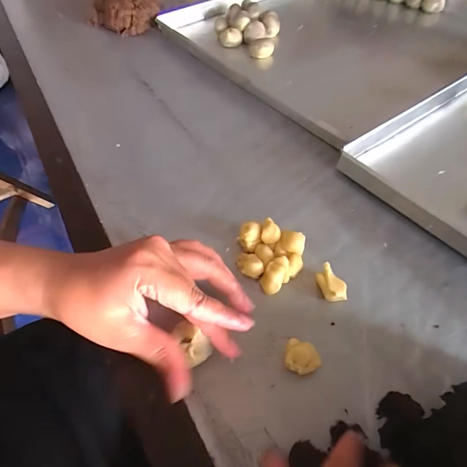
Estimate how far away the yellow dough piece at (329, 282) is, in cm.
29.1
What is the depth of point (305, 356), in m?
0.243
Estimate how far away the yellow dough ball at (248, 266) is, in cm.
30.5
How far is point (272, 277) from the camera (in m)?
0.283
